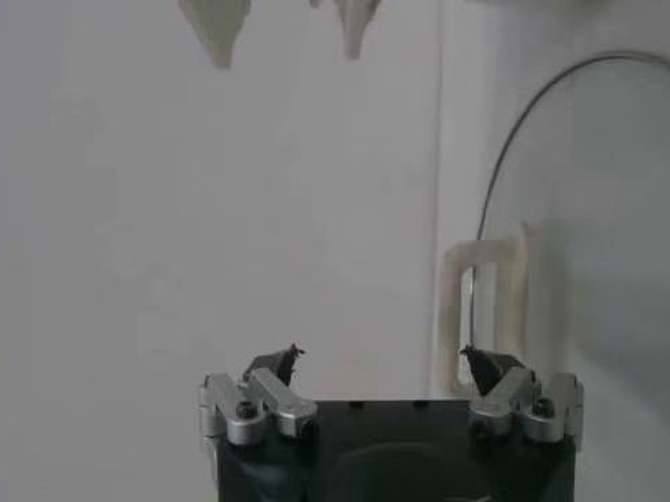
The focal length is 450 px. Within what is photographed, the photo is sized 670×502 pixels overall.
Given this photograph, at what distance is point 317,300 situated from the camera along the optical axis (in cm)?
54.5

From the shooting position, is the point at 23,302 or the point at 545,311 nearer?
the point at 545,311

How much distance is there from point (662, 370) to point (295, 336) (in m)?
0.41

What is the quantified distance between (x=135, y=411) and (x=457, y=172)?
44.8cm

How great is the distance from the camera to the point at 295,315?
1.777 feet

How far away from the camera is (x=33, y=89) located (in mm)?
529

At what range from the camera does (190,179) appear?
1.760 feet

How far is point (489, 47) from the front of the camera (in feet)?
1.28

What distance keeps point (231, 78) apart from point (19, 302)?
350 millimetres

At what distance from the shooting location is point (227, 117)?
0.54 m

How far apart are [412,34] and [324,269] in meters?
0.31

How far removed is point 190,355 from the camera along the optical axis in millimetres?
529

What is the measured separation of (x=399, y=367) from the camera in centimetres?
55.2

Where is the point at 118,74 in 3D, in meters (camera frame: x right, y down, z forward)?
(-0.253, -0.206, 0.535)

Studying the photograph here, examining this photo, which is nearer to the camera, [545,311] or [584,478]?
[584,478]

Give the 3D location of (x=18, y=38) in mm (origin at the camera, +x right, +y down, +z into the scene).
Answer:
(-362, -243, 530)

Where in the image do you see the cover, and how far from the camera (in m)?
(657, 274), 0.188 m
